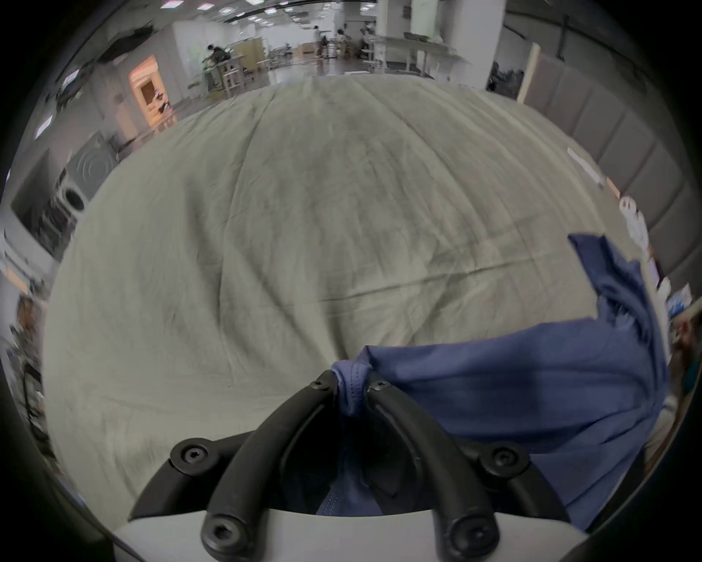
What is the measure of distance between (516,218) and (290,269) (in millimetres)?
201

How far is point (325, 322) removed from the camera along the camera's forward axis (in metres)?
0.112

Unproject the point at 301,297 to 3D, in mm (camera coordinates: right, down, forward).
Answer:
(-29, 9, 119)

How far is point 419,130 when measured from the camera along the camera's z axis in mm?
217

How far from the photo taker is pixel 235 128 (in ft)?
0.824

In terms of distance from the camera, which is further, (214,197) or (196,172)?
(196,172)

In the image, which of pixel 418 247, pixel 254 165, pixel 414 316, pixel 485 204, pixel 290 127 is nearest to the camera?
pixel 414 316

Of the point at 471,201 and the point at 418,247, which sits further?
the point at 471,201

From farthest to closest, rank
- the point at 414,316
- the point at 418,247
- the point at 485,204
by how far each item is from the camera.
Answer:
the point at 485,204, the point at 418,247, the point at 414,316

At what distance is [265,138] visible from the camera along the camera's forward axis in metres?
0.215

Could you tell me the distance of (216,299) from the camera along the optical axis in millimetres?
120

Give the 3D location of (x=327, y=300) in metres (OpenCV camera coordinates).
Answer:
(-0.014, 0.011, 0.118)

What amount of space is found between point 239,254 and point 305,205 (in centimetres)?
6.2

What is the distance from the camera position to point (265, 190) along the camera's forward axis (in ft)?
0.536

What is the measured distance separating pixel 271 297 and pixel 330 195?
0.092 meters

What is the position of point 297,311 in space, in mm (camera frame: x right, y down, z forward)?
(-31, 17, 115)

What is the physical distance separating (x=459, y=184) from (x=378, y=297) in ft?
0.463

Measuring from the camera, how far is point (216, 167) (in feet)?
0.630

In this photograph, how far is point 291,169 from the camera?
176mm

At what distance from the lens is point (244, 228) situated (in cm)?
14.4

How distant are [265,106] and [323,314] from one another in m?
0.442

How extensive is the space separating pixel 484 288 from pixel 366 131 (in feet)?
0.726

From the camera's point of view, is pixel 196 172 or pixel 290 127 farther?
pixel 290 127
